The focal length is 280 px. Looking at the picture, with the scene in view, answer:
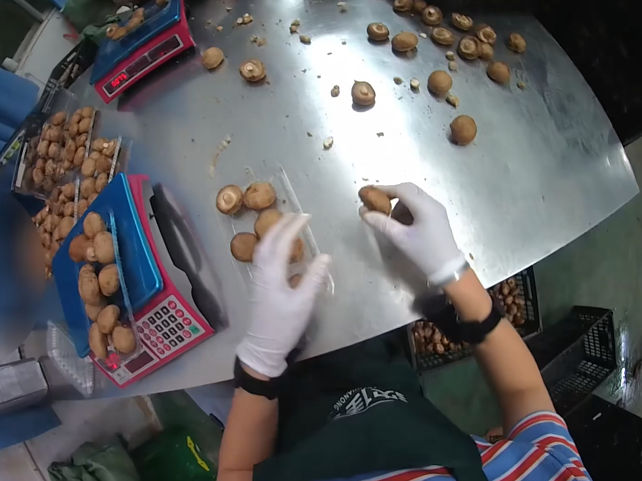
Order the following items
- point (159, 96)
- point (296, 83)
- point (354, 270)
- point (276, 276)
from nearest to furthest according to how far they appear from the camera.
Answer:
point (276, 276), point (354, 270), point (296, 83), point (159, 96)

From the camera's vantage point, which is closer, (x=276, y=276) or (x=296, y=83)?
(x=276, y=276)

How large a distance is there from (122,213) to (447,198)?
0.508 m

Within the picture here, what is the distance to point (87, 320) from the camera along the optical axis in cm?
32.8

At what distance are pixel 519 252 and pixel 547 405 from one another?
0.249 m

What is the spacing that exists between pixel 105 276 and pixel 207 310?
18.0cm

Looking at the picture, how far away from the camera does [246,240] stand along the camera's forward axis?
395 mm

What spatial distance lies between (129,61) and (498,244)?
0.879 meters

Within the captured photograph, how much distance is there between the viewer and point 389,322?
398 millimetres

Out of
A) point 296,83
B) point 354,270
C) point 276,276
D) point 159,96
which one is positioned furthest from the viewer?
point 159,96

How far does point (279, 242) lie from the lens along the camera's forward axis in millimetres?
286

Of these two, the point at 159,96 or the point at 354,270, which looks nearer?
the point at 354,270

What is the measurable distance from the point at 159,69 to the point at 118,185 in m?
0.398

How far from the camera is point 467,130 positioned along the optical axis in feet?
1.270

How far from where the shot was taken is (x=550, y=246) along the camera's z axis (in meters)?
0.373

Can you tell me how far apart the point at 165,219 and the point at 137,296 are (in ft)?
0.535

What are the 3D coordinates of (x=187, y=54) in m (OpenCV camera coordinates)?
(-0.328, -0.458, 0.523)

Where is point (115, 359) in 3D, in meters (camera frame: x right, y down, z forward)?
(-0.382, 0.217, 0.384)

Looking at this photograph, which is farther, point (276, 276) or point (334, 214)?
point (334, 214)

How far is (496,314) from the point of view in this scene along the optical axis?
0.275 m

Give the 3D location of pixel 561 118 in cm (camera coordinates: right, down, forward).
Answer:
(50.1, -26.1, 38.6)

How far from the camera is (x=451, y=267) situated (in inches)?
11.22

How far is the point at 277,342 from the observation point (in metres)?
0.259
